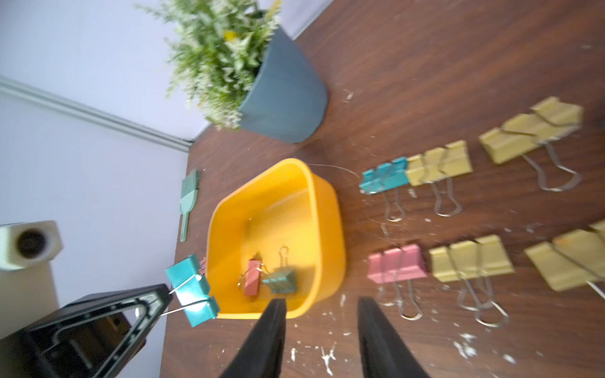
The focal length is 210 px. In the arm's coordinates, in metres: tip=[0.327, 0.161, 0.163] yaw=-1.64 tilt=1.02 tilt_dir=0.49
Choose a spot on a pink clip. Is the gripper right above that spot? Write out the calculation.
Pink clip: at (398, 264)
Where the gripper would land: (417, 292)
Offset right in the picture ~ -0.009 m
Offset up in the picture ~ 0.023 m
Picture right, in the arm's axes = (cos(yaw), sin(yaw)) = (cos(-1.64), sin(-1.64)) = (-0.069, -0.998)
Picture up, in the arm's axes = (-sin(yaw), cos(yaw)) = (0.998, -0.069)
Move = offset right * picture right + offset up * picture up = -0.009 * (-0.069, -0.998) + 0.023 * (0.998, -0.069) = (0.024, 0.007) m
New position = tip + move = (0.327, 0.161) + (0.024, 0.007) = (0.351, 0.168) m
Length of the move = sqrt(0.024**2 + 0.007**2) = 0.025 m
Lined up (within 0.02 m)? 0.025 >= 0.02, so no
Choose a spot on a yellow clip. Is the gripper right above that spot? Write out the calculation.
Yellow clip: at (480, 257)
Where the gripper would land: (417, 292)
Offset right in the picture ~ 0.054 m
Offset up in the picture ~ 0.027 m
Picture right, in the arm's axes = (cos(yaw), sin(yaw)) = (cos(-1.64), sin(-1.64)) = (-0.069, -0.998)
Picture up, in the arm's axes = (-sin(yaw), cos(yaw)) = (0.998, -0.069)
Move = offset right * picture right + offset up * picture up = 0.054 * (-0.069, -0.998) + 0.027 * (0.998, -0.069) = (0.023, -0.056) m
New position = tip + move = (0.327, 0.161) + (0.023, -0.056) = (0.350, 0.105) m
Length of the move = sqrt(0.023**2 + (-0.056)**2) = 0.061 m
Lined up (within 0.02 m)? 0.061 >= 0.02, so no
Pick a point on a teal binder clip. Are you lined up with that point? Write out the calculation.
Teal binder clip: at (187, 280)
Where the gripper would land: (417, 292)
Offset right in the picture ~ -0.132 m
Offset up in the picture ~ 0.009 m
Picture right, in the arm's axes = (cos(yaw), sin(yaw)) = (cos(-1.64), sin(-1.64)) = (-0.069, -0.998)
Picture up, in the arm's axes = (-sin(yaw), cos(yaw)) = (0.998, -0.069)
Move = offset right * picture right + offset up * picture up = -0.132 * (-0.069, -0.998) + 0.009 * (0.998, -0.069) = (0.018, 0.131) m
New position = tip + move = (0.327, 0.161) + (0.018, 0.131) = (0.345, 0.292) m
Length of the move = sqrt(0.018**2 + 0.131**2) = 0.132 m
Lined up (within 0.02 m)? 0.132 >= 0.02, so no
